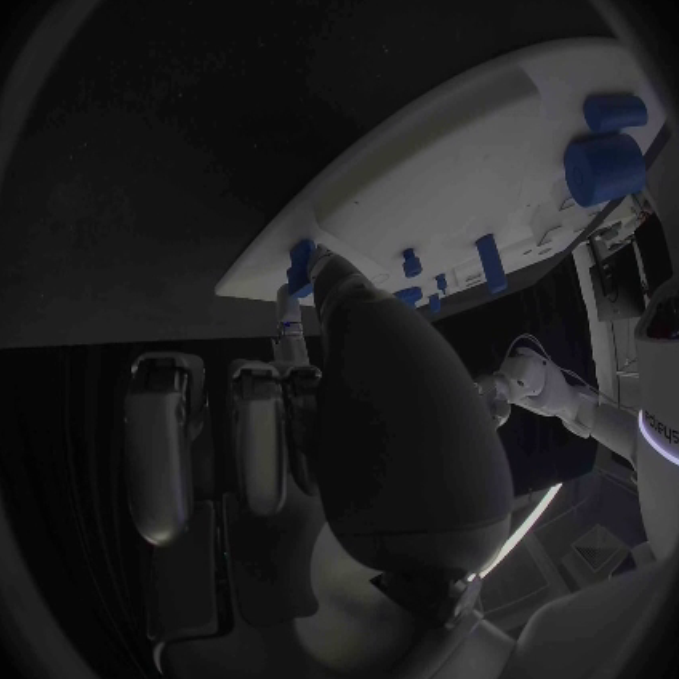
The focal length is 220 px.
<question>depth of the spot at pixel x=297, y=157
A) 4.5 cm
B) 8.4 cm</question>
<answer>B</answer>
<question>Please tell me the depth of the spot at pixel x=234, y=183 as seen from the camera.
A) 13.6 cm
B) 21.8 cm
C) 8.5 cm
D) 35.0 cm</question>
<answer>C</answer>
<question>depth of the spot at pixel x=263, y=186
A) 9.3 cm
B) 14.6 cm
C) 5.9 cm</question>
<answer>A</answer>
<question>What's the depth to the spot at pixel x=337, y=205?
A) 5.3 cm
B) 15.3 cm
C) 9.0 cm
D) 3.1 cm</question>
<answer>C</answer>
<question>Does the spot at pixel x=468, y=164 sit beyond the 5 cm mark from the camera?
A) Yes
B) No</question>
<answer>A</answer>
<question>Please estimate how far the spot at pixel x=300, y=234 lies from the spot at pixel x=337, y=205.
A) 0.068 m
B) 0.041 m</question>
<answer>B</answer>
